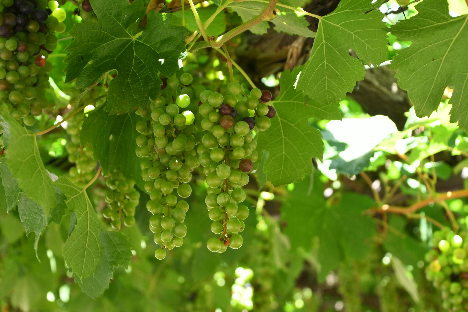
Input: Give an estimate of the overall length of the grape leaf seen at x=290, y=135. Measure in cm.
Output: Roughly 11.1 centimetres.
Input: wondering how long the vine stem seen at x=70, y=115 is
Measure in cm.
Output: Roughly 7.3 centimetres.
